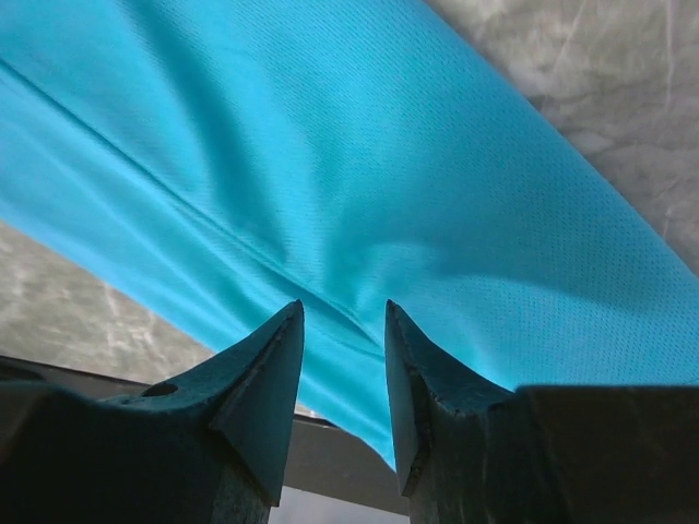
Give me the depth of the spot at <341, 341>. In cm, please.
20.7

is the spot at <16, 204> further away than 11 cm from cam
Yes

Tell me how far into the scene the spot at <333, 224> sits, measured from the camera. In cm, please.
16.7

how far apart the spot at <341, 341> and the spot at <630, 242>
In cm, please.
12.7

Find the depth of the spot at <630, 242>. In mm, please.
130

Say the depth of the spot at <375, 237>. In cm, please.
16.3

